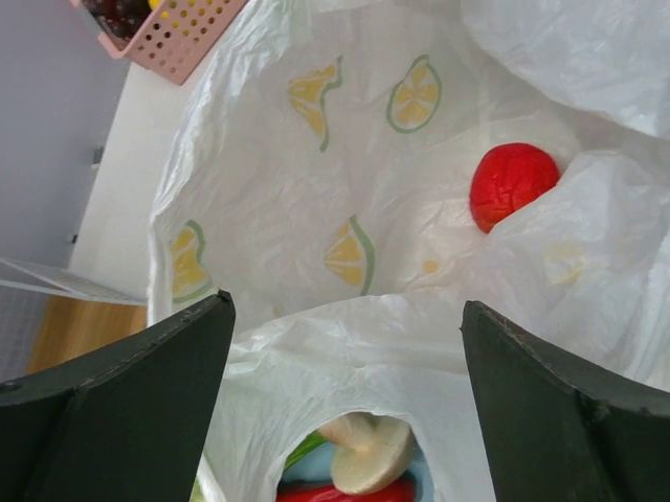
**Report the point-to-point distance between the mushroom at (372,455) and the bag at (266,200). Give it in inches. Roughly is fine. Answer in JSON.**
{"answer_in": 7}

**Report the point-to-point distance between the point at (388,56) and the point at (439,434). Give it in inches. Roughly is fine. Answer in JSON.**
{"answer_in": 11}

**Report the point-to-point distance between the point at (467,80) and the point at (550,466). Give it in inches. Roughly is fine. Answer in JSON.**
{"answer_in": 15}

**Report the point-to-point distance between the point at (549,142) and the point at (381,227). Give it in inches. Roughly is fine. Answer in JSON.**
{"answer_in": 6}

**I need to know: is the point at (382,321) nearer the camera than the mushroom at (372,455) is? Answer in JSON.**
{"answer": true}

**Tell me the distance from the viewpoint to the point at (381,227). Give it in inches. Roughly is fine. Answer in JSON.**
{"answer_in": 15}

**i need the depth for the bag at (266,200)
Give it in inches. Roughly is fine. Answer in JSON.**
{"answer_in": 12}

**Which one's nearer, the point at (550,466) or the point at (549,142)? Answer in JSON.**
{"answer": "point at (550,466)"}

